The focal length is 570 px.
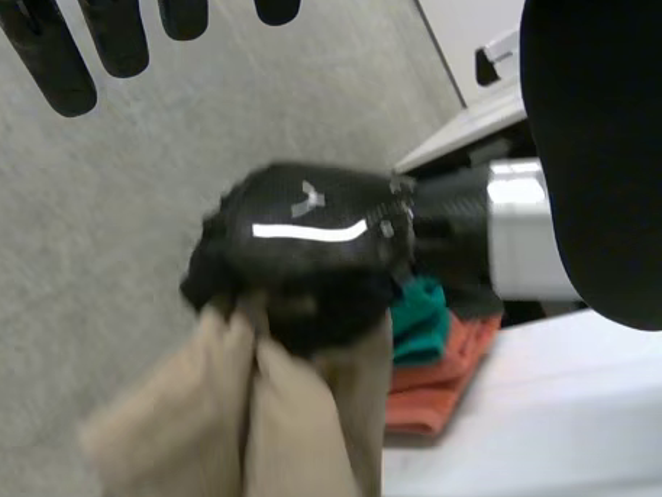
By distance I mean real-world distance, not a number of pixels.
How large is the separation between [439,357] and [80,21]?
0.79 m

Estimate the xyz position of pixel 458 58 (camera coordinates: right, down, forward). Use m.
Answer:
(0.569, -0.854, 2.581)

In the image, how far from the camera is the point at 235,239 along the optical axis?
0.921ft

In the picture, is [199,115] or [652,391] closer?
[652,391]

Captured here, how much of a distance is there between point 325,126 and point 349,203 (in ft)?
4.08

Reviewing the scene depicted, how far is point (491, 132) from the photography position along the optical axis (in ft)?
5.43

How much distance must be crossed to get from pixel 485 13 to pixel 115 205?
7.005 ft

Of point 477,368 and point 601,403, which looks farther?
point 477,368

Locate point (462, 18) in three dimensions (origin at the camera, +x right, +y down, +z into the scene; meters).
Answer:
(0.575, -1.013, 2.519)

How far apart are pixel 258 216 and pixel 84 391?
1.820 feet

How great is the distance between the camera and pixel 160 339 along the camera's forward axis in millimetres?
846

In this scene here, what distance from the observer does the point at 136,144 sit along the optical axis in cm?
92.8

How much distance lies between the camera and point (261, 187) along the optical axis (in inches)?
12.03

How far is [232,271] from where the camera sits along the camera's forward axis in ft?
0.91

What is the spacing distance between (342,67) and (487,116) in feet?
1.65

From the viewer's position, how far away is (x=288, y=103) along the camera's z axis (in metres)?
1.38

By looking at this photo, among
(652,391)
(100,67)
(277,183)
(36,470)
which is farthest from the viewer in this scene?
(100,67)

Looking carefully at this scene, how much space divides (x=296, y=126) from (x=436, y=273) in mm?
1138

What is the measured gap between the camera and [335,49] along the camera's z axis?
1.71 metres

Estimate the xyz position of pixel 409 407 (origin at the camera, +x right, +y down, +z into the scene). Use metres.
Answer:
(0.076, 0.156, 0.563)

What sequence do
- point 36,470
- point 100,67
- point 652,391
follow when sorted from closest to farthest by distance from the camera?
point 652,391 → point 36,470 → point 100,67

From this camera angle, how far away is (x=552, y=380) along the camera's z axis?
57.4 centimetres
